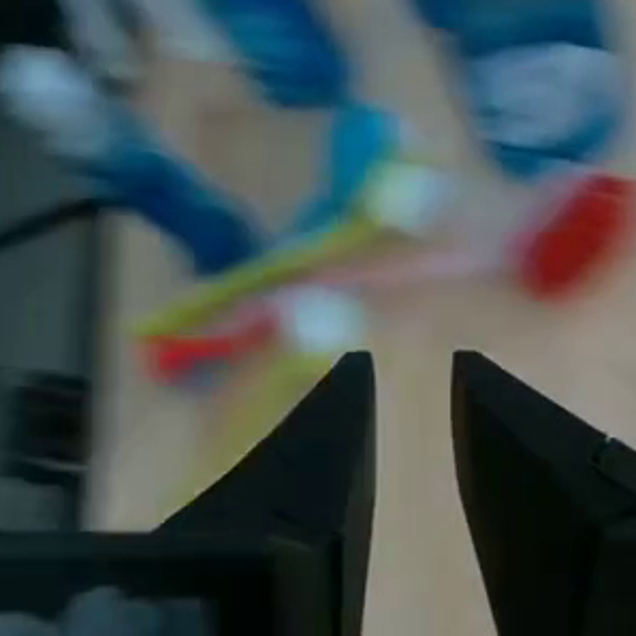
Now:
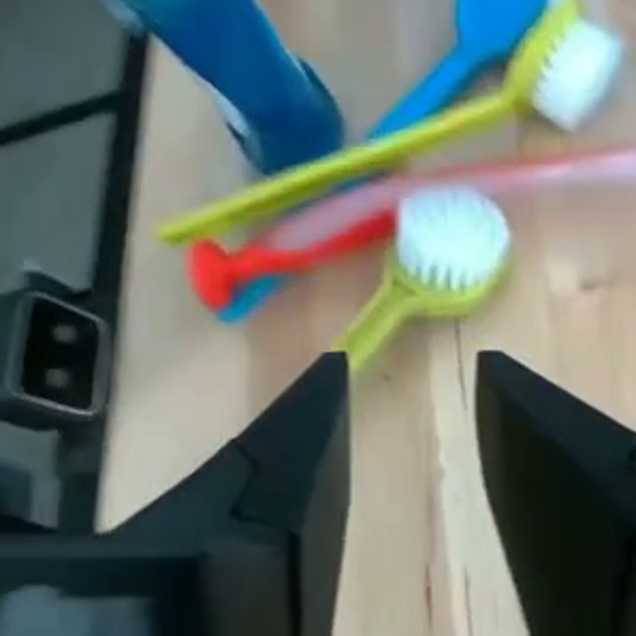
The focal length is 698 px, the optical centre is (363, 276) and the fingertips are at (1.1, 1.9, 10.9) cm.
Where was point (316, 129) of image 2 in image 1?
[232, 243]
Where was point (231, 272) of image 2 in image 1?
[178, 356]
